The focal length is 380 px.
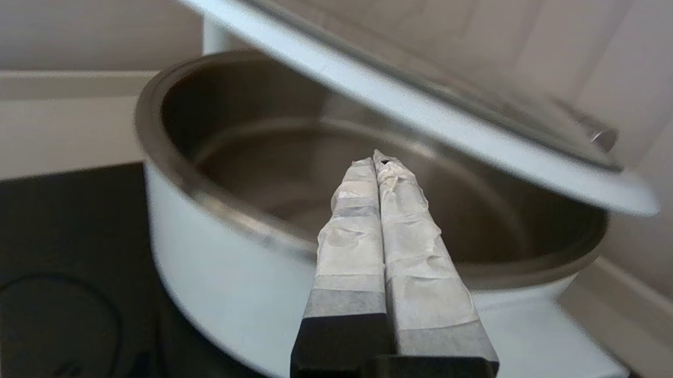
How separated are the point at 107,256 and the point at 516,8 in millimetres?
447

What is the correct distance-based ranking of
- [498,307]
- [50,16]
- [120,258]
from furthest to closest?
[50,16] → [120,258] → [498,307]

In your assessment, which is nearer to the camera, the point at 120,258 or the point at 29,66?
the point at 120,258

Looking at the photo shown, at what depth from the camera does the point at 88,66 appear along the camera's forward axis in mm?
490

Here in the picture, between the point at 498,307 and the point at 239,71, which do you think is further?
the point at 239,71

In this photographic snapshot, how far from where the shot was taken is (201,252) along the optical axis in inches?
7.30

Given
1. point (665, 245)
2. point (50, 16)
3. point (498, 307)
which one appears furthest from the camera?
point (50, 16)

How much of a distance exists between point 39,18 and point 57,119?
140 mm

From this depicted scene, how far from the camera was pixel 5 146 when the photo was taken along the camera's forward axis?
0.349 meters

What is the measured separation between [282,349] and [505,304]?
4.34 inches

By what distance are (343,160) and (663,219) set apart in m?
0.295

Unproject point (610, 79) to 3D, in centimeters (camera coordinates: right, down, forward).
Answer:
(25.2, -10.1, 33.3)

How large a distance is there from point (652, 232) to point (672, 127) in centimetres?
9.3

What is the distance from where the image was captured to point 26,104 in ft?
1.374

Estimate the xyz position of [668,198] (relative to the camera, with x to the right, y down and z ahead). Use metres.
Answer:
(0.286, 0.008, 0.311)

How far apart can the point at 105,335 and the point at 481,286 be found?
0.204 m

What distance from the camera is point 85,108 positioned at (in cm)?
43.6

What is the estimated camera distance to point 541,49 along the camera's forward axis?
1.242ft

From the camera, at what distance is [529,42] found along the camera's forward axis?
15.26 inches

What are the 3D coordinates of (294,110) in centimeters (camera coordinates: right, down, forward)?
(-4.4, -8.3, 39.5)

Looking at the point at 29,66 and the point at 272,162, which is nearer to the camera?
the point at 272,162

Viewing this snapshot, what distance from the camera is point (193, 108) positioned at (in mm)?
299

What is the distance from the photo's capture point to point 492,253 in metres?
0.291
